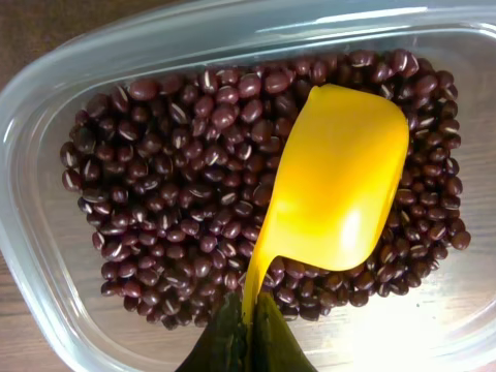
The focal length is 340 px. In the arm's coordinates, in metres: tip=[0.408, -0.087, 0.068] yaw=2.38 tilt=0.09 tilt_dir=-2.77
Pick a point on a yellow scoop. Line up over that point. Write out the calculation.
Yellow scoop: pixel (340, 169)
Spot straight below the gripper: (248, 261)
Offset right in the picture ≈ 0.026 m
Offset up in the picture ≈ 0.036 m
Picture right, in the arm's axes = (cos(yaw), sin(yaw)) = (cos(2.38), sin(2.38)) = (-0.724, 0.690)
Picture up, in the arm's axes = (-sin(yaw), cos(yaw)) = (-0.690, -0.724)
Move = offset right × picture right + offset up × picture up = 0.026 × (-0.724, 0.690) + 0.036 × (-0.690, -0.724) = (-0.044, -0.008) m
Goal = tip + move = (0.408, -0.087) + (-0.044, -0.008) = (0.364, -0.095) m
Distance to move = √((-0.044)² + (-0.008)²) = 0.045 m
Lined up before the move (within 0.02 m)? 0.045 ≥ 0.02, so no
